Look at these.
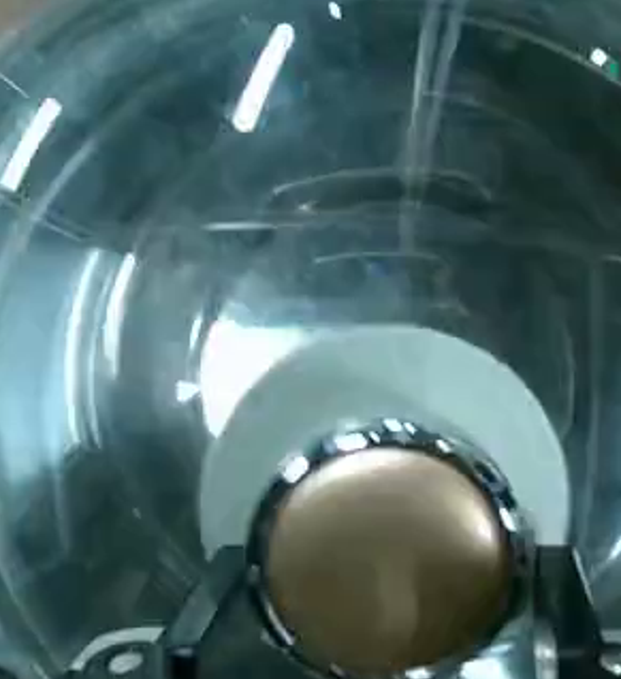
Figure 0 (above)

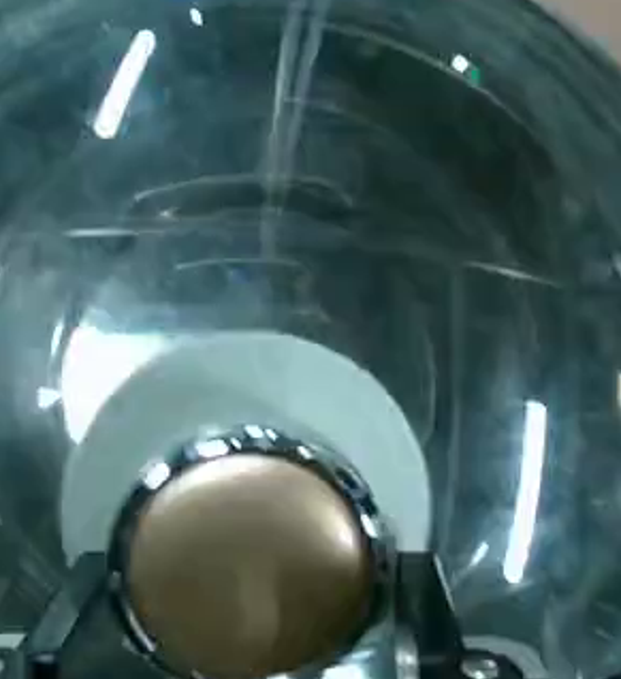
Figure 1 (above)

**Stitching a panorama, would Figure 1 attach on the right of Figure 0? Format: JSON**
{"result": "yes"}

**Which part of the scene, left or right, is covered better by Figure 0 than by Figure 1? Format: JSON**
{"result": "left"}

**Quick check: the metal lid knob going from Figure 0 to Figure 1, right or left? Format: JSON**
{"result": "left"}

